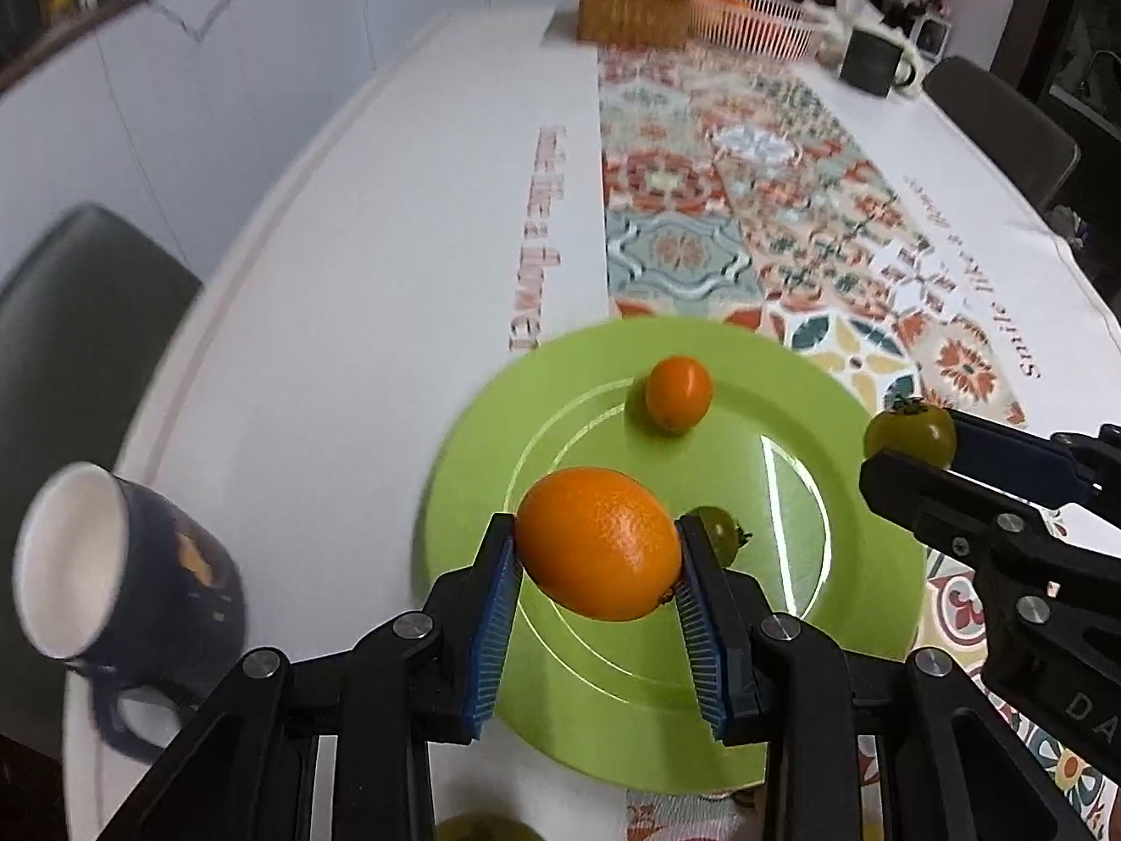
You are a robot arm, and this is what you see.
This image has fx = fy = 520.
Input: Would the green plate at (844, 585) have to move leftward in the picture to reach its centre?
A. no B. yes
Output: B.
Input: If the green plate at (844, 585) must leave the photo by the nearest side, which way does it travel, left or right?
A. right B. left
Output: A.
